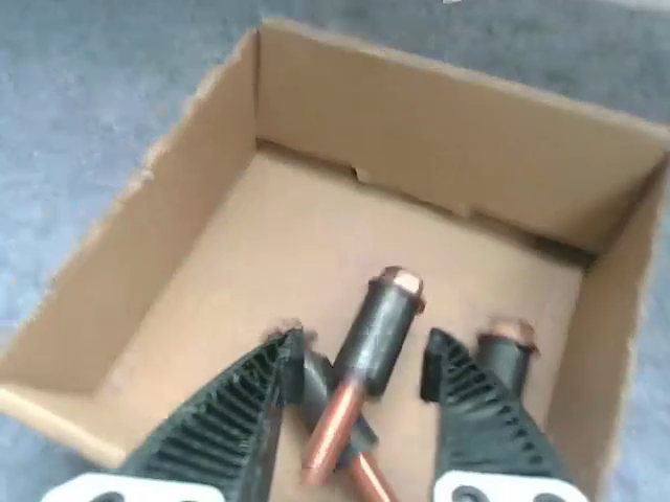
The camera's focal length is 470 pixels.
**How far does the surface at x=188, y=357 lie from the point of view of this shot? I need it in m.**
The surface at x=188, y=357 sits about 0.171 m away.

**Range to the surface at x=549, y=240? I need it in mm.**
Roughly 189 mm from the viewpoint.

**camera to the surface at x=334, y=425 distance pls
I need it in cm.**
Maybe 13.5 cm.

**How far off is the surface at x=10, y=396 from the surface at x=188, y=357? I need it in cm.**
About 6.0 cm.

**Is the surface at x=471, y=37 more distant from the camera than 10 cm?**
yes

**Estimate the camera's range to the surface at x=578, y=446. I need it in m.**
Approximately 0.130 m.

